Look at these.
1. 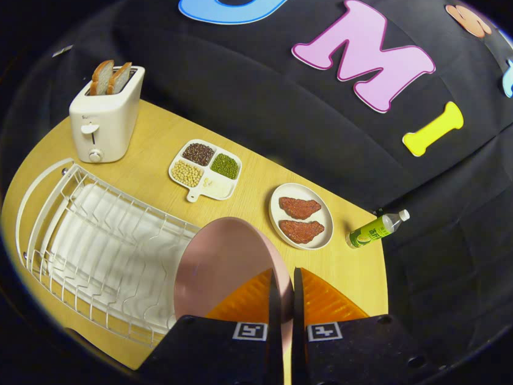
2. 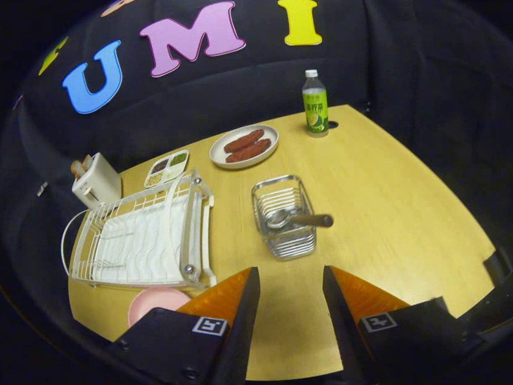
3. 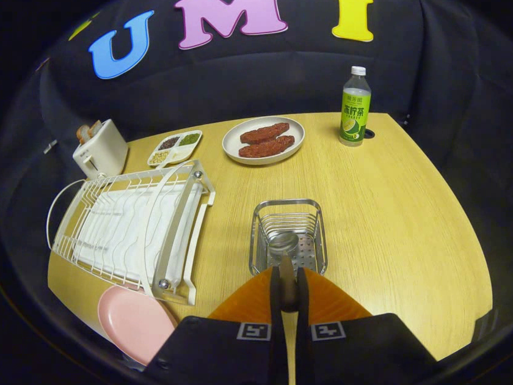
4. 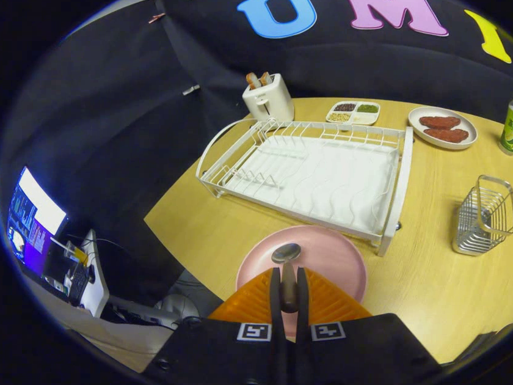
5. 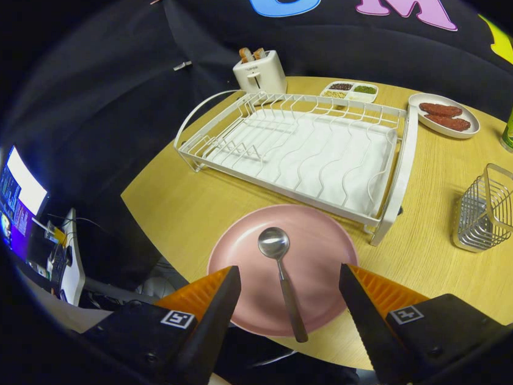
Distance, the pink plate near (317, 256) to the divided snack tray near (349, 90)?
518 millimeters
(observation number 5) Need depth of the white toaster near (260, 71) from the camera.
442 millimeters
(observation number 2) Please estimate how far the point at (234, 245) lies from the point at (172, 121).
617 millimeters
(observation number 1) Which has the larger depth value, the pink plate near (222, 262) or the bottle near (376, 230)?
the bottle
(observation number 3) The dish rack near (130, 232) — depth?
351 millimeters
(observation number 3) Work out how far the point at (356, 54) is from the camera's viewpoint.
455 millimeters
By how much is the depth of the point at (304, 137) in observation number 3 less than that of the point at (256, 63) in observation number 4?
308 millimeters
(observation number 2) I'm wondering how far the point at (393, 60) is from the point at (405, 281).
899 millimeters
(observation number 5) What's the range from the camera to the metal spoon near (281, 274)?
233 millimeters
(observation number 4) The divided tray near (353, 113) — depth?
499 millimeters
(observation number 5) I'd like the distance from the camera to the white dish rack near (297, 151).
374 millimeters
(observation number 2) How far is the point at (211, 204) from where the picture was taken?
421 millimeters
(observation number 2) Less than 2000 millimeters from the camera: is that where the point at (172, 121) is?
yes
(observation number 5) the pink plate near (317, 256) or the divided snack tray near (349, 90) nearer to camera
the pink plate
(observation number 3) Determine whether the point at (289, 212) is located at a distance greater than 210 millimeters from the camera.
yes
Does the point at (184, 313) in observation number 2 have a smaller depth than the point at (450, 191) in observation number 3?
yes
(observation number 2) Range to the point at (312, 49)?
556 millimeters
